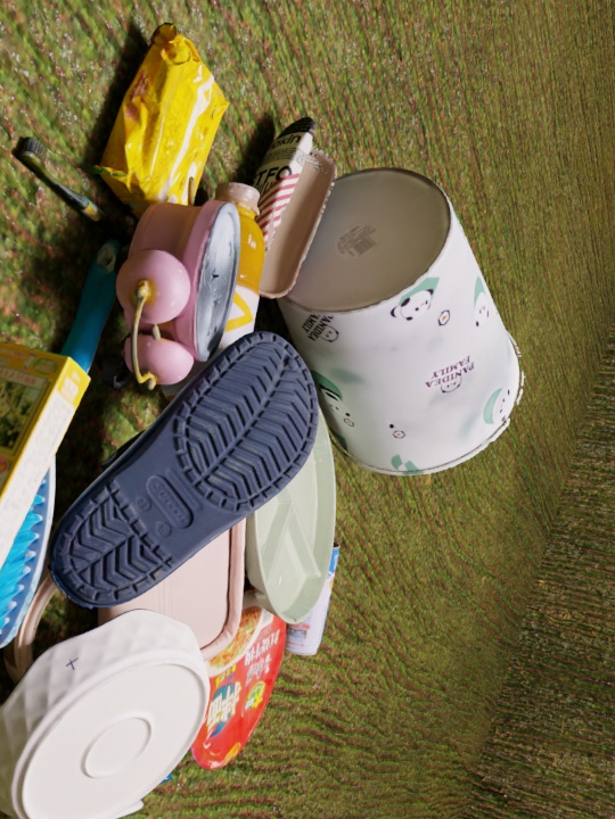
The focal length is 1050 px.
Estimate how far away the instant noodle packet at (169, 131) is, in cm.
78.9
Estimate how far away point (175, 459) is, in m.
0.74
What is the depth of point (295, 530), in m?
1.00
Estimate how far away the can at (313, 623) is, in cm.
124.5
